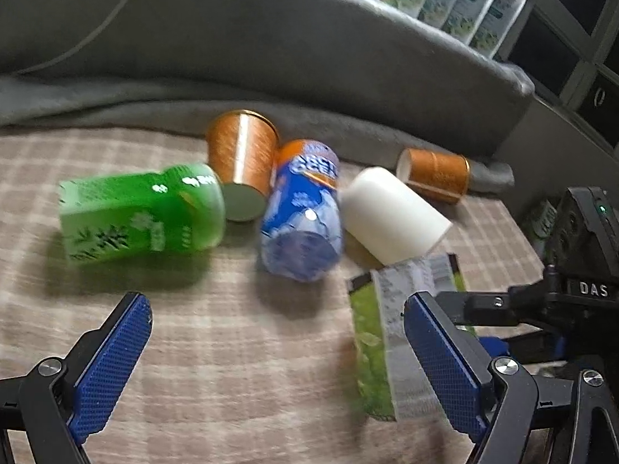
Input: For a two-finger grasp, how wide is the green bottle? (in meters) Just the number.
Output: 0.053
Input: Distance from the green bottle located at (171, 210) to the white roll located at (382, 213)? (in meters) Just the number.
Output: 0.175
Input: Which is further off, the green bottle or the white roll?
Output: white roll
